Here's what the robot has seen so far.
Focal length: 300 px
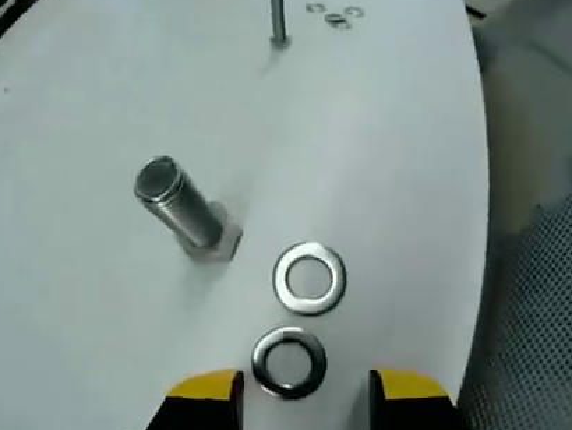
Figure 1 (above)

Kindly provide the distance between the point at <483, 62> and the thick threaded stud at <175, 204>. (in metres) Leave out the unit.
0.31
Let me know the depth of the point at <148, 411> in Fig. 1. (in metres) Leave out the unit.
0.12
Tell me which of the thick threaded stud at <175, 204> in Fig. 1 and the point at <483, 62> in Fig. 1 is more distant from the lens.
point at <483, 62> in Fig. 1
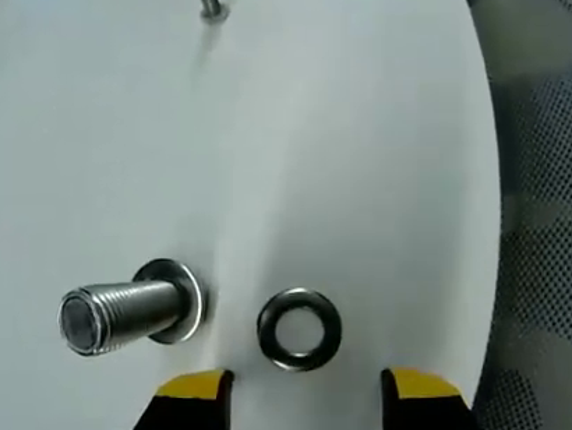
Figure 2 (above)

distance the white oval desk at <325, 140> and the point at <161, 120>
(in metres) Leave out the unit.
0.09
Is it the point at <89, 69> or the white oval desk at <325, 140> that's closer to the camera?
white oval desk at <325, 140>
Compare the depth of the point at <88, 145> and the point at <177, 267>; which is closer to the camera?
point at <177, 267>
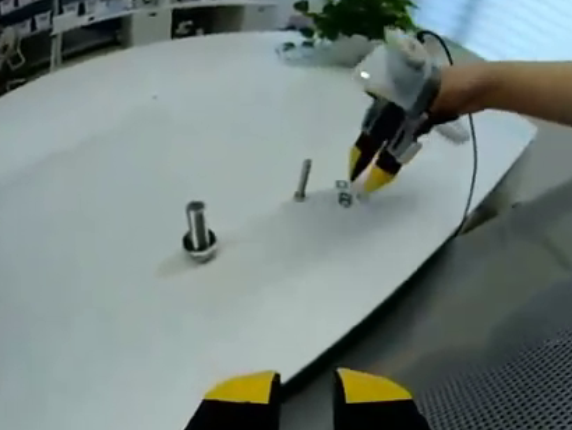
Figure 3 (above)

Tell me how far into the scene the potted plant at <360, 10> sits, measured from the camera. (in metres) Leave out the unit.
0.77
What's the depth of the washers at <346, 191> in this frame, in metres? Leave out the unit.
0.42
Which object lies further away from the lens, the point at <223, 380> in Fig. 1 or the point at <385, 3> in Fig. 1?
point at <385, 3> in Fig. 1
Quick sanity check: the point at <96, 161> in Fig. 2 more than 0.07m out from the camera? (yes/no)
Yes
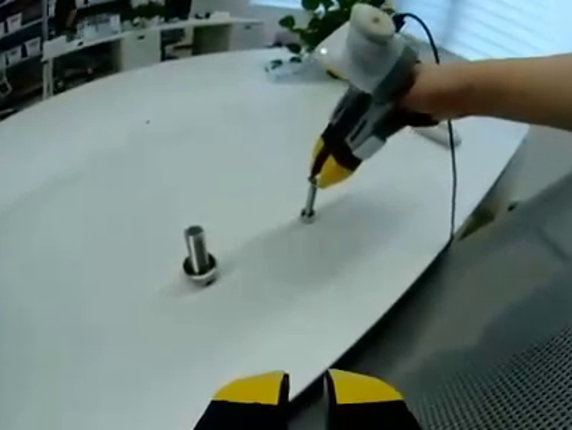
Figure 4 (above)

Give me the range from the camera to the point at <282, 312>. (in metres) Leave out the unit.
0.29
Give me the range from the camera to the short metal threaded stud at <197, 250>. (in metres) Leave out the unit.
0.28
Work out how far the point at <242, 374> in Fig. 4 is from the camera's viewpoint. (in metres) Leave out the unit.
0.24
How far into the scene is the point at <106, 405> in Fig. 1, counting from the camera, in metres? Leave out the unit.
0.13
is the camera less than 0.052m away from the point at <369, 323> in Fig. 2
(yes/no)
No
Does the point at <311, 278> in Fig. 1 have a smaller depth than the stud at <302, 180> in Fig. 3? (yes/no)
Yes
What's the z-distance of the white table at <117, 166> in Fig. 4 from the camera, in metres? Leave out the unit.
0.46
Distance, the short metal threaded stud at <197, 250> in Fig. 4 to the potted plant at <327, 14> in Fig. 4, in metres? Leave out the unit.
0.93
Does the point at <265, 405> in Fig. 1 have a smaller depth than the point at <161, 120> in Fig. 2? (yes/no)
Yes
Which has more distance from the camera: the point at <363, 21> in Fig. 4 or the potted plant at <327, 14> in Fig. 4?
potted plant at <327, 14> in Fig. 4
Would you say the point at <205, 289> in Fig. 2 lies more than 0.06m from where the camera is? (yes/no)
Yes
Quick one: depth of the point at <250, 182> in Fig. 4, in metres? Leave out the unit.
0.45
